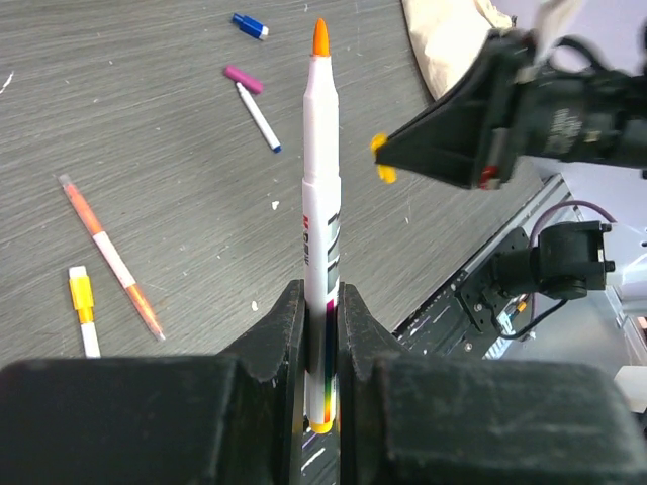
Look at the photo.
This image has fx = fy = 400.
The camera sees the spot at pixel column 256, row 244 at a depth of 39 centimetres.
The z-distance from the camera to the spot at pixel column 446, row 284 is 54 centimetres.
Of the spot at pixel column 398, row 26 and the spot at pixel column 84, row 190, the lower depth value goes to the spot at pixel column 84, row 190.
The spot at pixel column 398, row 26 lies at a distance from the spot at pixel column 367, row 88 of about 15 centimetres.
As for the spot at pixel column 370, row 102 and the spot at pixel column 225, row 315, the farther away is the spot at pixel column 370, row 102.
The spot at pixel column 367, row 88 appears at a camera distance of 52 centimetres.
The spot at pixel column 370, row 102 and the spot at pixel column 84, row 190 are 36 centimetres apart.
